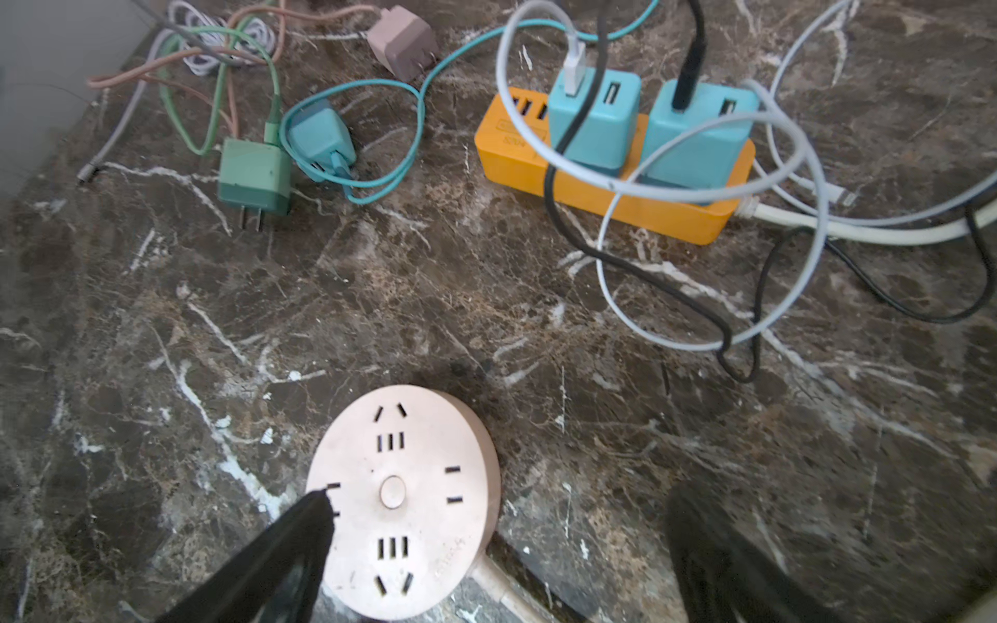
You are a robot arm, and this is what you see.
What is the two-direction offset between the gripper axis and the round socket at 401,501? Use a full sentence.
It's 4.7 cm left and 7.2 cm down in the gripper's frame.

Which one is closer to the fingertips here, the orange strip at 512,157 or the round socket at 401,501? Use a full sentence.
Measured against the orange strip at 512,157 and the round socket at 401,501, the gripper tips sit closer to the round socket.

